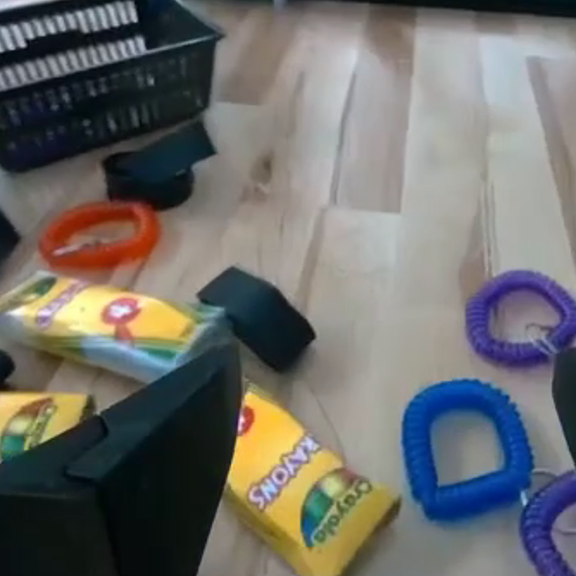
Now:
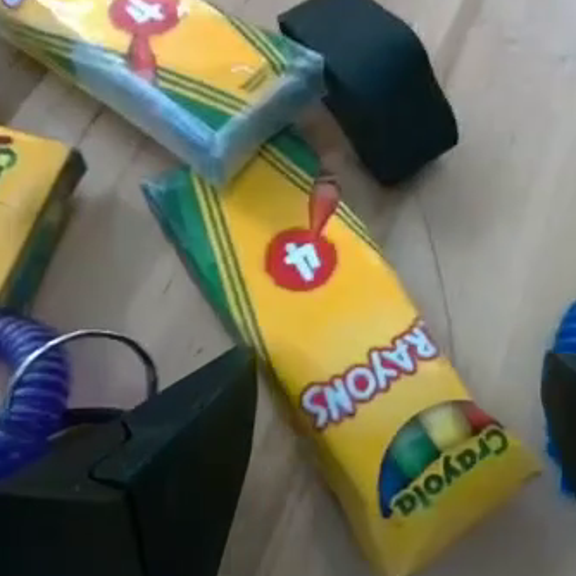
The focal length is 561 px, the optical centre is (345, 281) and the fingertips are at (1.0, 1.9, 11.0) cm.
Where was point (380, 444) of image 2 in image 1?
[297, 505]
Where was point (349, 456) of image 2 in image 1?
[281, 518]
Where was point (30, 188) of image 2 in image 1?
[67, 421]
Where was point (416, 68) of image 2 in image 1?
[278, 302]
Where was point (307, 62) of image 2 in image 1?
[215, 313]
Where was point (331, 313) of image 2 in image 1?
[257, 443]
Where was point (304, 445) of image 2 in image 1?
[260, 535]
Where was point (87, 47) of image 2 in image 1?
[90, 338]
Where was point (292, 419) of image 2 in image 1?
[246, 515]
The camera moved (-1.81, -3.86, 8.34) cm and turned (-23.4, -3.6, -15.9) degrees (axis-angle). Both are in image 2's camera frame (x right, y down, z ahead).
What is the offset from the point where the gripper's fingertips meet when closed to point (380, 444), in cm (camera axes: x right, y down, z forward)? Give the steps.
Same point in image 1: (297, 505)
Lens distortion: small
Corrected for the turn = (297, 505) rotated by (23.4, 3.6, 15.9) degrees = (310, 252)
Parallax in y = 252 - 444 = -192 px
Pixels from centre = 252 - 281 = -29 px
Depth = (focal length * move down - pixels from centre * move ahead) / parallax = (561 * (-3.86) - (-29) * 8.34) / (-192) = (-2165.46 - (-241.86)) / (-192) = -1923.6 / (-192) = 10.0 cm
Right of the camera = (x - centre x) * depth / focal length = (380 - 345) * 10.0 / 561 = 0.6 cm
Down from the camera = (y - centre y) * depth / focal length = (444 - 281) * 10.0 / 561 = 2.9 cm
Offset = (right, down, depth) - fingertips = (0.6, 2.9, 10.0) - (1.0, 1.9, 11.0) = (-0.4, 1.0, -1.0) cm
If I closed now, would that point be between the fingertips? yes
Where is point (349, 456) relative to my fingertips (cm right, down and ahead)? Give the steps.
Same point in image 1: (281, 518)
Lens distortion: small
Corrected for the turn = (281, 518) rotated by (23.4, 3.6, 15.9) degrees = (293, 259)
Parallax in y = 259 - 456 = -197 px
Pixels from centre = 259 - 281 = -22 px
Depth = (focal length * move down - pixels from centre * move ahead) / parallax = (561 * (-3.86) - (-22) * 8.34) / (-197) = (-2165.46 - (-183.48)) / (-197) = -1981.98 / (-197) = 10.1 cm
Right of the camera = (x - centre x) * depth / focal length = (349 - 345) * 10.1 / 561 = 0.1 cm
Down from the camera = (y - centre y) * depth / focal length = (456 - 281) * 10.1 / 561 = 3.2 cm
Offset = (right, down, depth) - fingertips = (0.1, 3.2, 10.1) - (1.0, 1.9, 11.0) = (-0.9, 1.3, -0.9) cm
If I closed now, would that point be between the fingertips? yes
